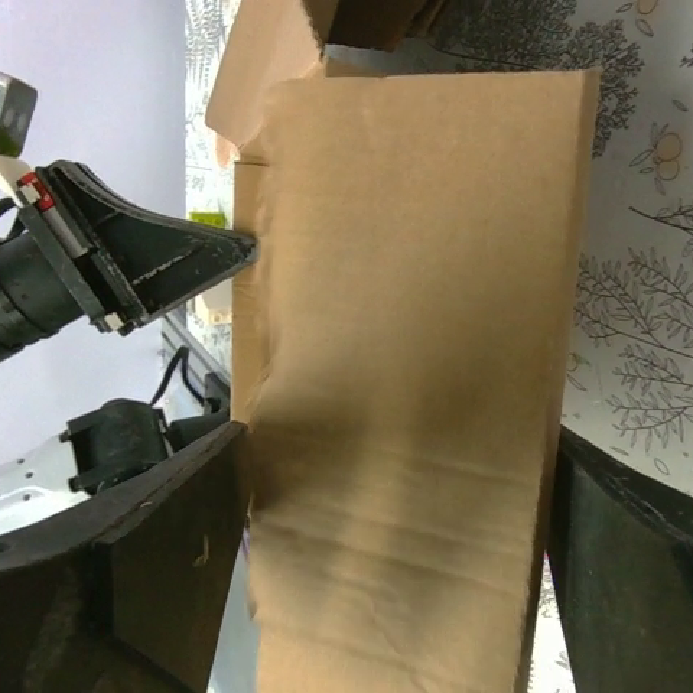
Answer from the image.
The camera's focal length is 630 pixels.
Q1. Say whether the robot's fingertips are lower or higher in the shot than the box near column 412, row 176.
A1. Lower

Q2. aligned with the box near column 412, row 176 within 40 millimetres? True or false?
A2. False

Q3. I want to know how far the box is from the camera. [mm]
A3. Around 114 millimetres

